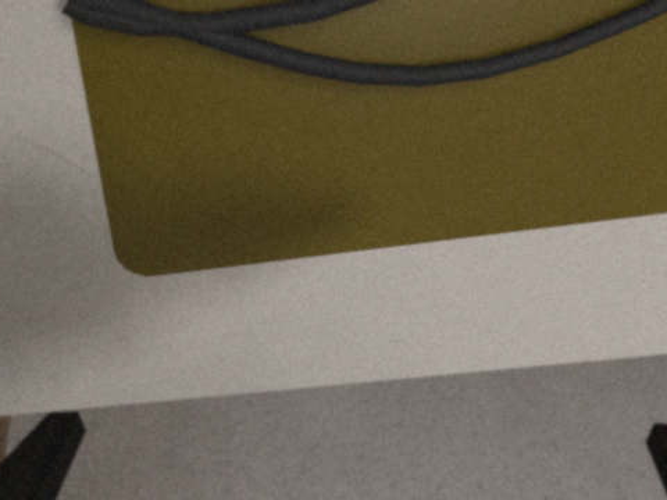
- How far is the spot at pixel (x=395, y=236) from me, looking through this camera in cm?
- 18 cm
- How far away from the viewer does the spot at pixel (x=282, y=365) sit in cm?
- 19 cm
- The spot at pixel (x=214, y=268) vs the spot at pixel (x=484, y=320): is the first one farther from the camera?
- no
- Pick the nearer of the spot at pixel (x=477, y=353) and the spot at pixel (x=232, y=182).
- the spot at pixel (x=232, y=182)
